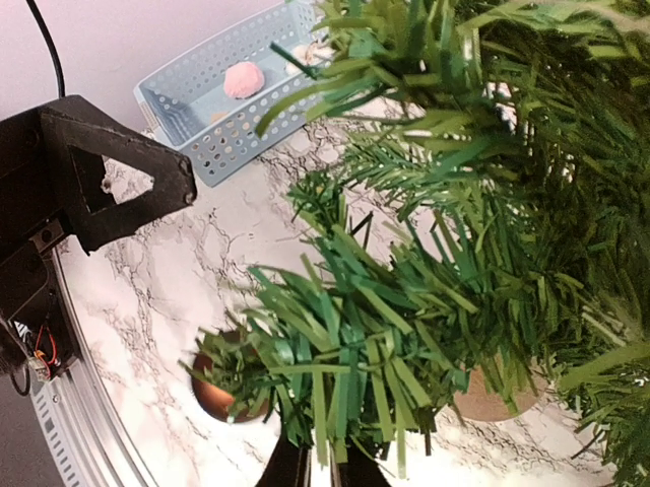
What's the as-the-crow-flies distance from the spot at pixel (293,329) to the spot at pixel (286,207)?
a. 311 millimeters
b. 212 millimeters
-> a.
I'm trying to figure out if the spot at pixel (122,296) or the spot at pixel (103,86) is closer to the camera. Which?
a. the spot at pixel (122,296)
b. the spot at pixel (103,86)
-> a.
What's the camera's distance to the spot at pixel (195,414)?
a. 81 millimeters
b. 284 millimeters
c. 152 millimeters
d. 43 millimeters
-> b.
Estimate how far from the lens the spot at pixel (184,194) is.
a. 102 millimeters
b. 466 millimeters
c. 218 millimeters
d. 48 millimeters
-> a.
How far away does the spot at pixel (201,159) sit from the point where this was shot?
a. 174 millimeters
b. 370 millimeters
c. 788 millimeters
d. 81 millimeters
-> b.
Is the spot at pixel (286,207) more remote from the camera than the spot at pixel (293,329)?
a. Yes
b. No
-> a.
